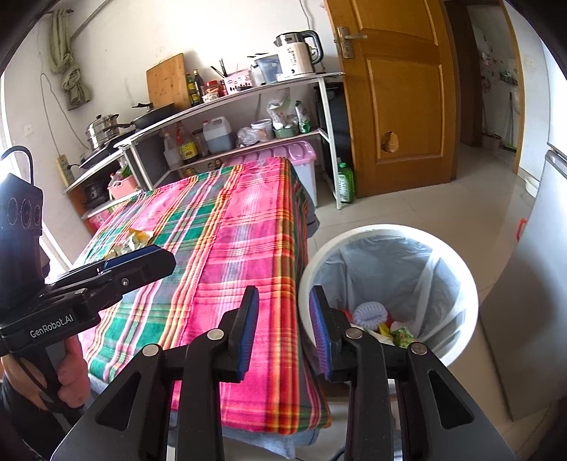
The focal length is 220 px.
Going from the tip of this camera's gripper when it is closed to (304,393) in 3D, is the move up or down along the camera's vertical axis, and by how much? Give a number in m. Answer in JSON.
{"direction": "down", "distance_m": 0.102}

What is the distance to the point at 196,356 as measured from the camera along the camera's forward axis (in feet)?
0.208

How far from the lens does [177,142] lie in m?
1.138

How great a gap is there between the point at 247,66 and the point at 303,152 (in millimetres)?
583

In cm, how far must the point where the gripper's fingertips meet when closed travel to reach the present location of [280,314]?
8.2

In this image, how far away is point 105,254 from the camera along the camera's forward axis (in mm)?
378

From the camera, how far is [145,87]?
1002 mm

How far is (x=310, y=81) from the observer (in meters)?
0.801

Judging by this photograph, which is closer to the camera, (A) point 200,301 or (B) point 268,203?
(A) point 200,301

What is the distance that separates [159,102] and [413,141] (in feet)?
5.176

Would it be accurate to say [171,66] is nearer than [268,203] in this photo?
No

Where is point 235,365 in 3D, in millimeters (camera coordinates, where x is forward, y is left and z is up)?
(65, 16, -44)

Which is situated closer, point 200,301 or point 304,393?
point 304,393

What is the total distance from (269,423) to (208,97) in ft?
4.402

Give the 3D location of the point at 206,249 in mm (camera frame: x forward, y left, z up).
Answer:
(307, 111, -16)

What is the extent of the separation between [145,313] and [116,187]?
1.137m

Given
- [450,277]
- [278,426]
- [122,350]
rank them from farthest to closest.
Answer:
[450,277] > [122,350] > [278,426]

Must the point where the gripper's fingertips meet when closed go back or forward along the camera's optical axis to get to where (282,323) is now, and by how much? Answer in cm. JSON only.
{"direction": "forward", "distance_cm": 6.6}

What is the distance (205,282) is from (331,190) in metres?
1.138

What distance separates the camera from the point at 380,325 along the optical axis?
12.63 inches

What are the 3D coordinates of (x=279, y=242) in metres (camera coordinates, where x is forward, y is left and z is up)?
(0.285, 0.004, -0.005)

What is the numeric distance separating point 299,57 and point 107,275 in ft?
3.265

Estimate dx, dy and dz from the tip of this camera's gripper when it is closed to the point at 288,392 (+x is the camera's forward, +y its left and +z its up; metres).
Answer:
(0.014, -0.004, -0.086)

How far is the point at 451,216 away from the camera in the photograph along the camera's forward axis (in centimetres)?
94.8

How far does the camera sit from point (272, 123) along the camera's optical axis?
3.850ft

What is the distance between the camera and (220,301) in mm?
228

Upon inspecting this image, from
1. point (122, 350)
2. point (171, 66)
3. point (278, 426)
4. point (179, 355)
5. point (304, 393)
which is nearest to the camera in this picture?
point (179, 355)
